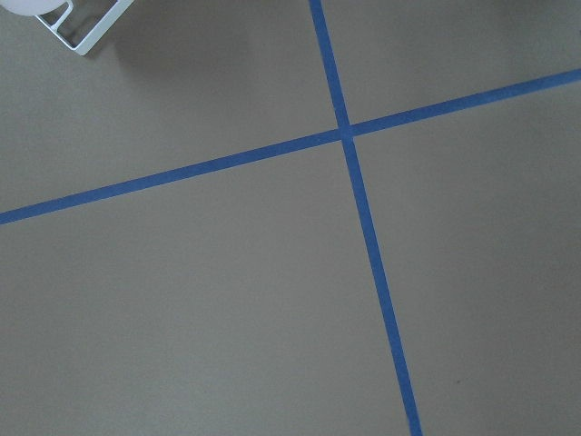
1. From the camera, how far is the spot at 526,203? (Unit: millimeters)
351 mm
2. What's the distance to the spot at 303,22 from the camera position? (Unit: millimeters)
355 mm
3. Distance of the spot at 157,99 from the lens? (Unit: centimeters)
36.4 cm
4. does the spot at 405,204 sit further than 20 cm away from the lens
Yes
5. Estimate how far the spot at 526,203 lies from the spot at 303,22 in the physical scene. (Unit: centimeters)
23.9 cm
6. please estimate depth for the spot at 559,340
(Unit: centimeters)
35.3 cm
